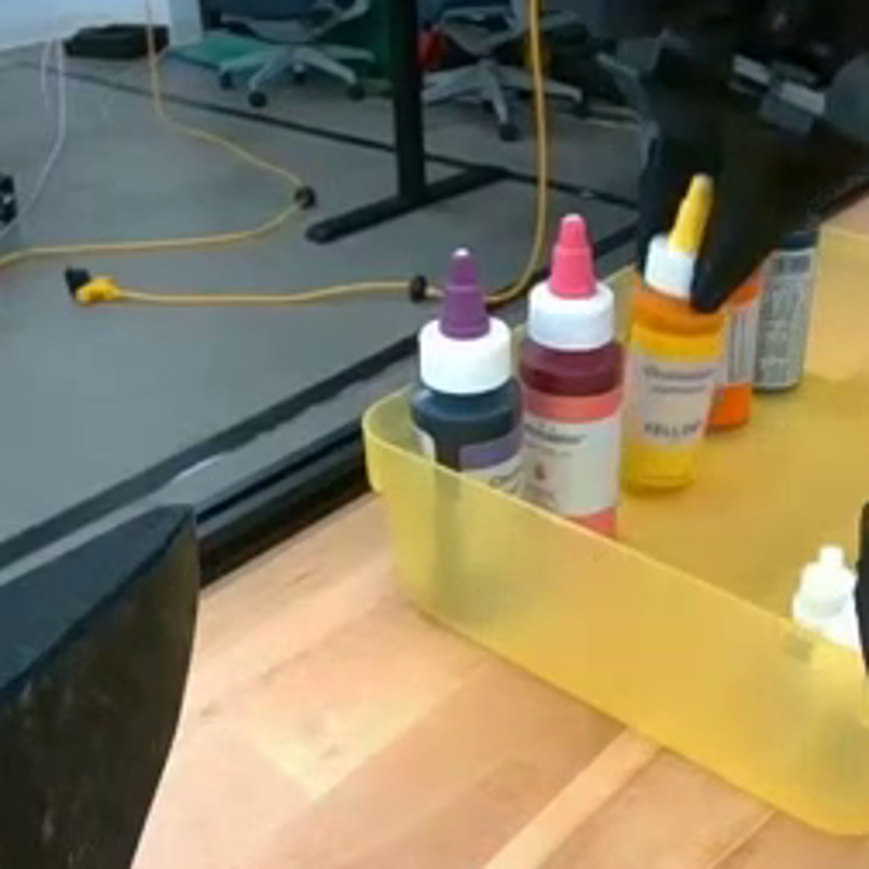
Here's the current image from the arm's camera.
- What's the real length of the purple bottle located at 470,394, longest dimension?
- The longest visible dimension of the purple bottle located at 470,394 is 68 mm.
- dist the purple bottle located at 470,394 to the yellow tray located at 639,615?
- Measured in 3D, the distance from the purple bottle located at 470,394 to the yellow tray located at 639,615 is 81 mm.
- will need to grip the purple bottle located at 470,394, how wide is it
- Width-wise, the purple bottle located at 470,394 comes in at 27 mm.
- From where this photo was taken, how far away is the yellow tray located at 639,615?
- The yellow tray located at 639,615 has a depth from the camera of 302 mm.
